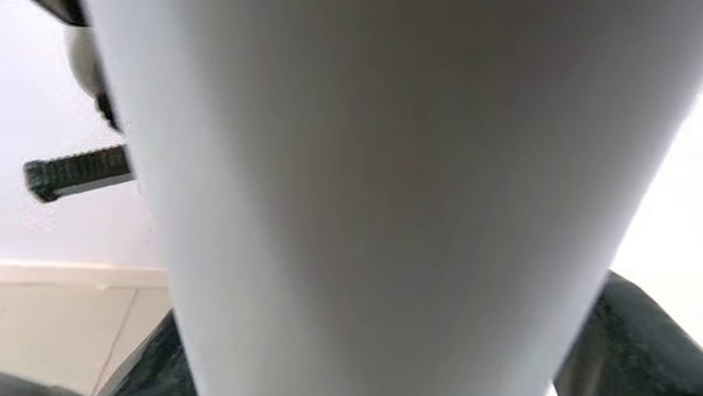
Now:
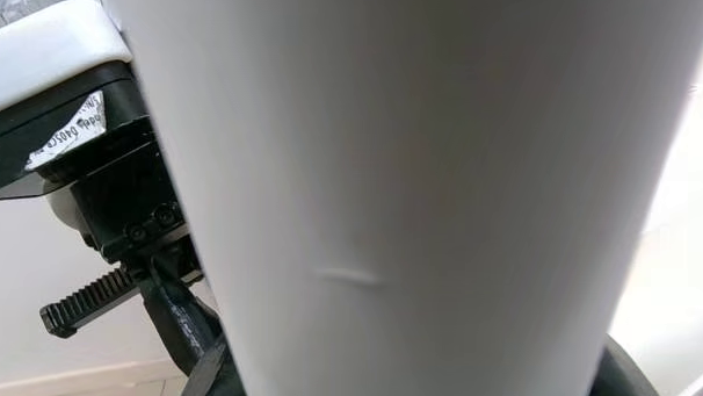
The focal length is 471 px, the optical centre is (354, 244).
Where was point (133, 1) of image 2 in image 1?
out of view
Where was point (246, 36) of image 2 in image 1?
out of view
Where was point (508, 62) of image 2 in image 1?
out of view
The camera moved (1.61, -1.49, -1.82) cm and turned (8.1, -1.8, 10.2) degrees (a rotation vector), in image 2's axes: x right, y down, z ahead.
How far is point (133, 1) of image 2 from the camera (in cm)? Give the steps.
Same point in image 1: out of view, so can't triangulate
Depth: about 4.6 cm
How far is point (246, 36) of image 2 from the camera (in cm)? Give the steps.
Same point in image 1: out of view, so can't triangulate
Depth: about 4.2 cm
